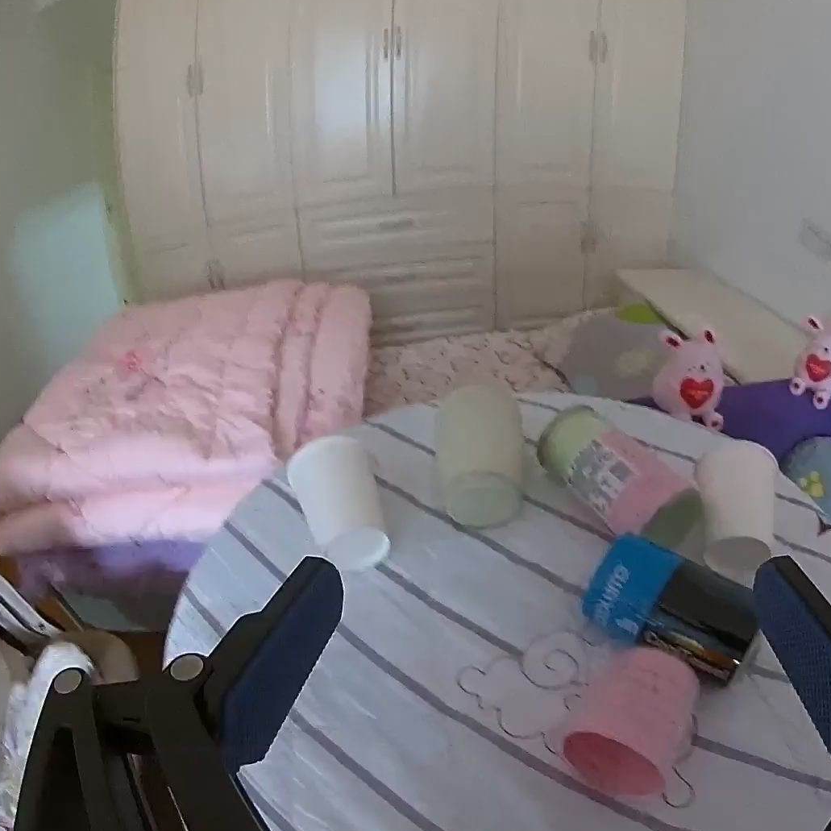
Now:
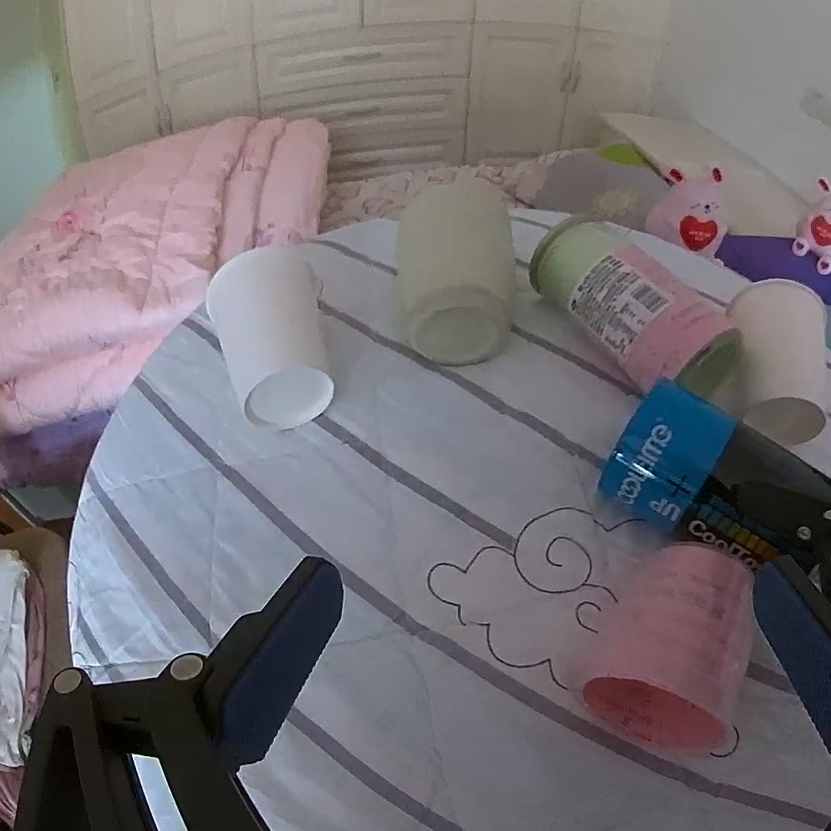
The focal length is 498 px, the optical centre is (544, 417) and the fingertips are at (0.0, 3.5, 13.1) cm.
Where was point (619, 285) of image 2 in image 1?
[600, 463]
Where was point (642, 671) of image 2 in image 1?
[600, 728]
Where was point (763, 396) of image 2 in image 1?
[719, 536]
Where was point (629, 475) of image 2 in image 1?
[601, 602]
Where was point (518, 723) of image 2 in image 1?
[520, 777]
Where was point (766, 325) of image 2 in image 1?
[722, 480]
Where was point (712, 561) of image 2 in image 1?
[657, 658]
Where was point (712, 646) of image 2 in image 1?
[650, 712]
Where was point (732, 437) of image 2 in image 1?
[676, 571]
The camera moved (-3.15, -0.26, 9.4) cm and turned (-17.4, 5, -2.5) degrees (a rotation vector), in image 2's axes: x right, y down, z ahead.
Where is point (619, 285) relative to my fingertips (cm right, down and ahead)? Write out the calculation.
Match in image 1: (600, 463)
Lens distortion: small
Without the rotation = (600, 463) rotated by (17.4, -5, 2.5) degrees = (558, 312)
Shift in x = 558 − 619 = -61 px
Pixels from centre = 558 − 544 = 14 px
Depth = (focal length × move right − pixels from centre × move ahead) / shift = (498 × (-3.15) − 14 × 9.4) / (-61) = (-1568.7 − 131.6) / (-61) = -1700.3 / (-61) = 27.9 cm
Right of the camera ≈ 4.3 cm
Down from the camera ≈ -7.6 cm
From the fingertips = (right, down, depth) − fingertips = (4.3, -7.6, 27.9) − (0.0, 3.5, 13.1) = (4.3, -11.1, 14.8) cm
Between the fingers? no
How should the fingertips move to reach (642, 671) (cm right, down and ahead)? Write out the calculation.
Match in image 1: (600, 728)
Lens distortion: too large to triangulate
Depth ≈ 14.5 cm
Right of the camera ≈ 3.2 cm
Down from the camera ≈ 8.3 cm
From the fingertips = (right, down, depth) − fingertips = (3.2, 8.3, 14.5) − (0.0, 3.5, 13.1) = (3.2, 4.8, 1.4) cm
Between the fingers? no
